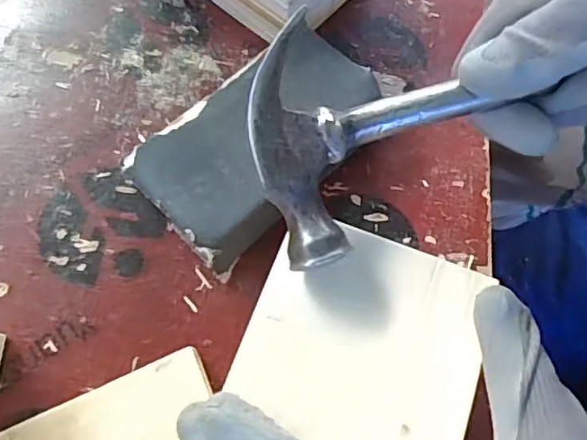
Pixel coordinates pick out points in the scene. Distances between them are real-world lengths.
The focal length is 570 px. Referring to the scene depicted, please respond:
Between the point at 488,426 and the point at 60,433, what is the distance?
192mm

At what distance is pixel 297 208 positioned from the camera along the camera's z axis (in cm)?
21.9

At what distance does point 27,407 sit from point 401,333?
192mm

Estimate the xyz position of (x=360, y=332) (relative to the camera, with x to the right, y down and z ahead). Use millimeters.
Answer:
(27, 45, 232)

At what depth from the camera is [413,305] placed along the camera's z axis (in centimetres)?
23.5

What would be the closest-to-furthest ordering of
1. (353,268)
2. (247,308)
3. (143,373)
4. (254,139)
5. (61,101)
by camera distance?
(254,139)
(353,268)
(143,373)
(247,308)
(61,101)

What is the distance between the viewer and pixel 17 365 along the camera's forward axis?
0.305 meters

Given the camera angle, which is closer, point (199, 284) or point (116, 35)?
point (199, 284)

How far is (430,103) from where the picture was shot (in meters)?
0.228

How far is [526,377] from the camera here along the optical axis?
0.212 m

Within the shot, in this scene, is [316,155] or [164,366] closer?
[316,155]

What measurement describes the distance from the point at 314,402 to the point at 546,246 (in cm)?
30.8

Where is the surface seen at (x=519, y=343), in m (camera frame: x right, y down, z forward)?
(0.086, 0.047, 0.217)

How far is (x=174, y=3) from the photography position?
0.383 meters

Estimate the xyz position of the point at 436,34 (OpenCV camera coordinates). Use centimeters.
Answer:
(9.7, -12.6, 37.3)

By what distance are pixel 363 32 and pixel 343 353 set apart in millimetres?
232

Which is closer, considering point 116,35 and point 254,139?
point 254,139

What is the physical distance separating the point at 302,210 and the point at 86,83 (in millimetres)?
212

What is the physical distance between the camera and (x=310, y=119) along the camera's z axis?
0.722 ft

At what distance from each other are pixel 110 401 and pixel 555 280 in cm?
33.5

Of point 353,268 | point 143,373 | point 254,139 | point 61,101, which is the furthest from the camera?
point 61,101

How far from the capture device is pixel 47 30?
37.6cm

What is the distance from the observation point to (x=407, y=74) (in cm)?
36.3
